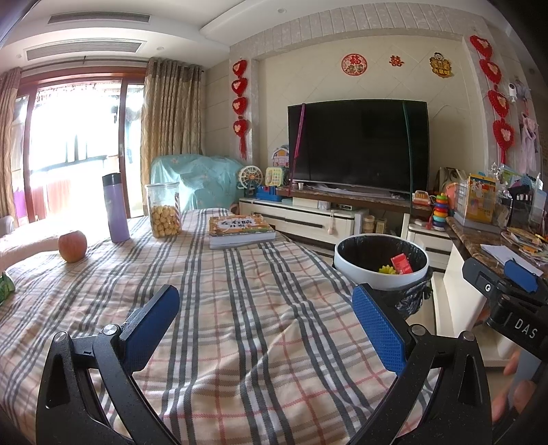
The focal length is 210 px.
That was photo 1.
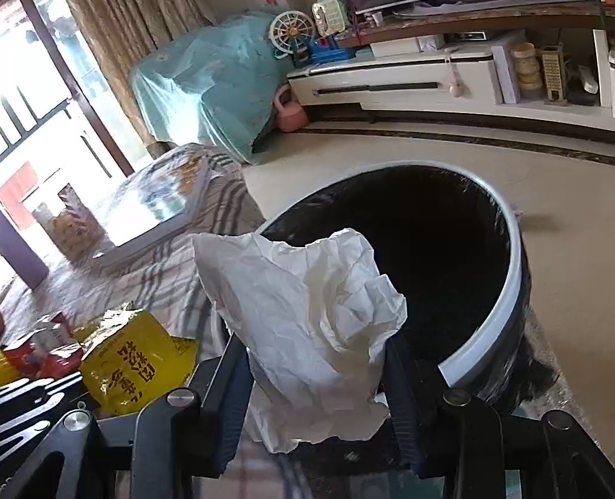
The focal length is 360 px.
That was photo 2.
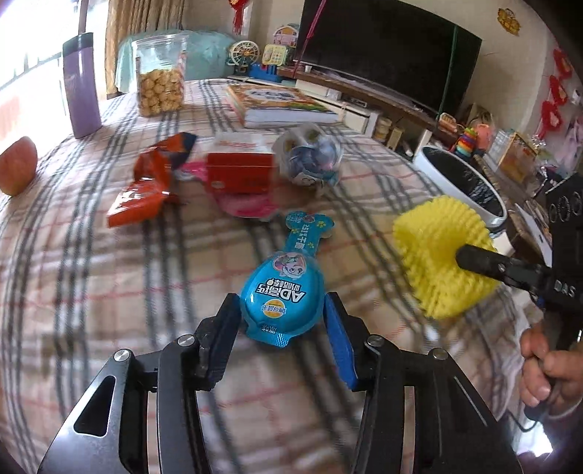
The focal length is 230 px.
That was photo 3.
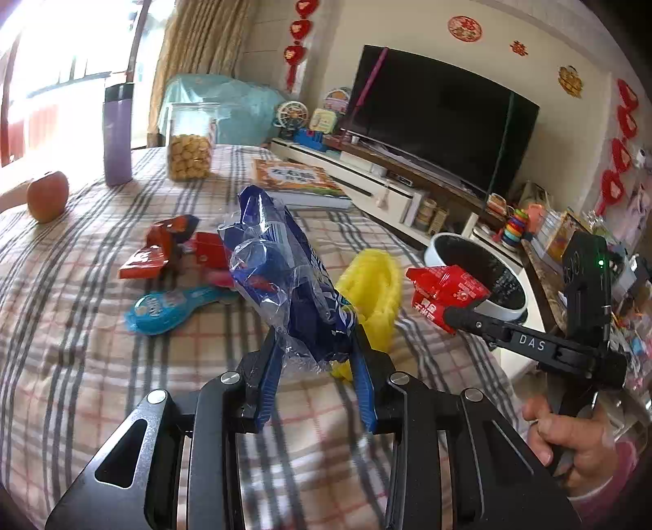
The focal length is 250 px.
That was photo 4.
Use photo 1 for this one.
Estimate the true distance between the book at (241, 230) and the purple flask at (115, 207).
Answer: 0.367 m.
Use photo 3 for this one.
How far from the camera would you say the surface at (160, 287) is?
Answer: 0.124 m.
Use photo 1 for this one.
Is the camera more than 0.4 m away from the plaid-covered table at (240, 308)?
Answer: No.
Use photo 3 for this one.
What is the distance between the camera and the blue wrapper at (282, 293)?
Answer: 0.112 m.
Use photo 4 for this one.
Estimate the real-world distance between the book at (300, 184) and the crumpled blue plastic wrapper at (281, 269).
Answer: 0.353 m.
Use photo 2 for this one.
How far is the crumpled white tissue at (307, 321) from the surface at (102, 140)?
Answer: 2.830 m.
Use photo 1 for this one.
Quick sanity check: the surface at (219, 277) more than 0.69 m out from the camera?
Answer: No.
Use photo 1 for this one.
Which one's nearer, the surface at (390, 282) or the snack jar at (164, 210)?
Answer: The surface at (390, 282).
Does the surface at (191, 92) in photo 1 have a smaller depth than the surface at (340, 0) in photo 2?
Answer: No.
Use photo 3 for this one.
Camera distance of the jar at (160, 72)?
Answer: 0.255 m.
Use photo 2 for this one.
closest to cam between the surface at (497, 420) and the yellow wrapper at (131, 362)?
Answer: The surface at (497, 420).
